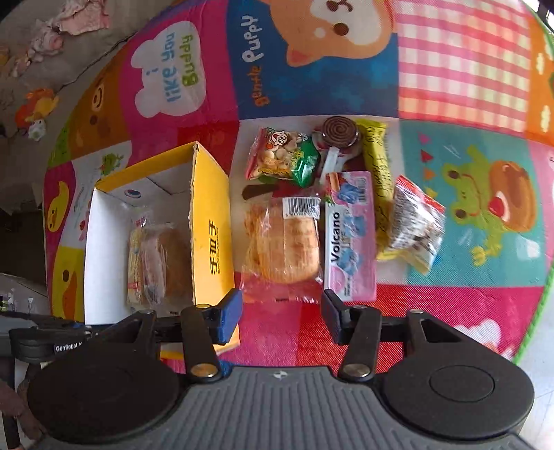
Tell me which of point (297, 139) and the crinkly red-and-white packet seen at (416, 222) sits nearer to the lens. Tell me briefly.
Answer: The crinkly red-and-white packet seen at (416, 222), it seems.
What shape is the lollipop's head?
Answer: The lollipop's head is round.
Answer this for the image: the round swirl lollipop seen at (338, 132) closer to the camera than point (315, 352)? Reply YES or NO.
Answer: NO
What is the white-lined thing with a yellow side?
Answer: It is an open box.
Estimate how far from the lens the point seen at (351, 239) is. Give it in centimetres. No need to be exact. Answer in a sentence.
Answer: I'd estimate 22 centimeters.
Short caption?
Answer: Gripper over packets on colorful fabric
